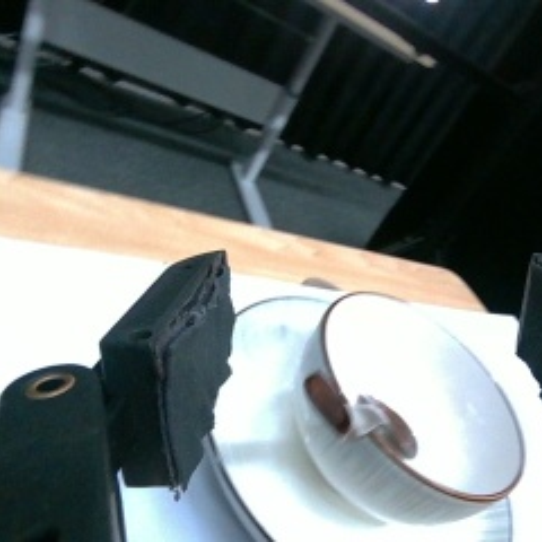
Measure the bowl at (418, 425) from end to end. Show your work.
Physical span ≈ 9.3 cm
Edge pixels: (319, 336), (488, 505)
Span in the image = √((488 − 319)² + (505 − 336)²) = 239 px
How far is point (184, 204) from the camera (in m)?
1.587
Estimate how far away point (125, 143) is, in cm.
168.4
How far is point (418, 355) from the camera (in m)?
0.267
